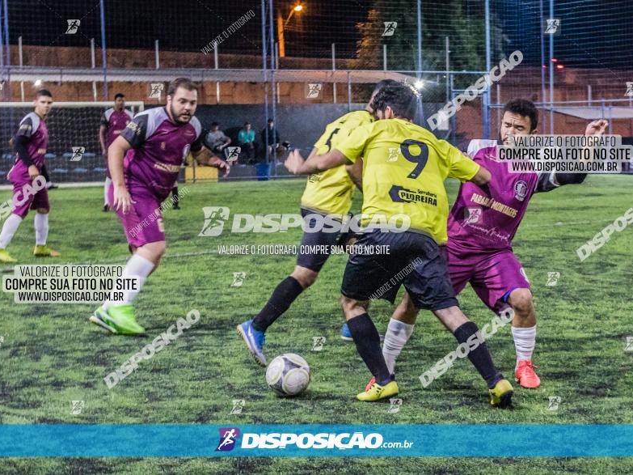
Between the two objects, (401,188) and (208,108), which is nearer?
(401,188)

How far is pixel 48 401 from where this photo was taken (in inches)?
199

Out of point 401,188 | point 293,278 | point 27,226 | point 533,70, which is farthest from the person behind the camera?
point 533,70

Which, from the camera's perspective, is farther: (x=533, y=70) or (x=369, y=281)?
(x=533, y=70)

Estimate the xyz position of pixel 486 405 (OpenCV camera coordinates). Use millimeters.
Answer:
(912, 903, 4847)

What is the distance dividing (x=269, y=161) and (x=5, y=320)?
19354mm

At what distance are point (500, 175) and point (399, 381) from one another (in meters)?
1.41

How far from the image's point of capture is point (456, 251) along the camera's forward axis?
18.4 feet

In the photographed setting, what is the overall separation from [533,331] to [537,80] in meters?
29.1

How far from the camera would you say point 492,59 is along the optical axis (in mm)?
34615

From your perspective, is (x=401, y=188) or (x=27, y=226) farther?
(x=27, y=226)

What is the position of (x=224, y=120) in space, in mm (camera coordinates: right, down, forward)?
(-2851, -3627, 27897)

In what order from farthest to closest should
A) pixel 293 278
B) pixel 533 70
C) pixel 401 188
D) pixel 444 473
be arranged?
pixel 533 70, pixel 293 278, pixel 401 188, pixel 444 473

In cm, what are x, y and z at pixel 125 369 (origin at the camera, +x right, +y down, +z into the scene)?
(-122, 84, 575)

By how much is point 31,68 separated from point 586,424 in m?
23.1

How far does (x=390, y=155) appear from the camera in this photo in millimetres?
4868

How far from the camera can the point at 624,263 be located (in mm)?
10214

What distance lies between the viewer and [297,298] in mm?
8460

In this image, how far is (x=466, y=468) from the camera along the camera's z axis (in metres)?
3.87

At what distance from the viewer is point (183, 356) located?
242 inches

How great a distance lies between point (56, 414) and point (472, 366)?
2569 millimetres

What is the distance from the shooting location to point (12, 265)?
10.7 meters

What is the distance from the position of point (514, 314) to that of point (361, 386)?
1043 mm
